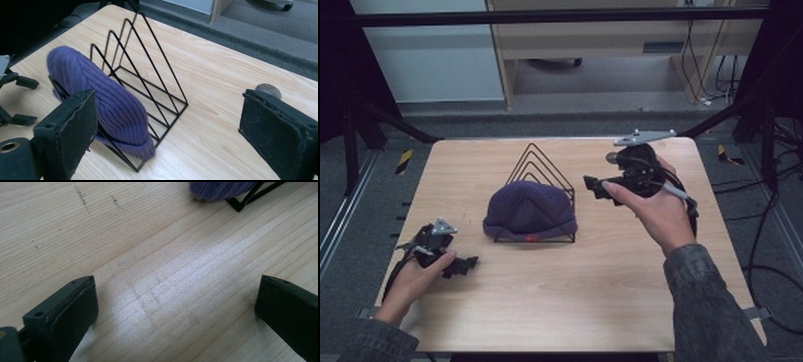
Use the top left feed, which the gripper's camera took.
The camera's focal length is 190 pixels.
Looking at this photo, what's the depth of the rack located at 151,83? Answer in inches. 16.1 inches
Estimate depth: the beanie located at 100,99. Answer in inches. 8.3 inches
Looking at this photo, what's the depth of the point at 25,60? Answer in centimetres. 47.3 centimetres
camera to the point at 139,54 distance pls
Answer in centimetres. 46.8 centimetres
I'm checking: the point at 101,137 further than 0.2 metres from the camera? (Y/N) Y
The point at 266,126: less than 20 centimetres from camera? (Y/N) Y
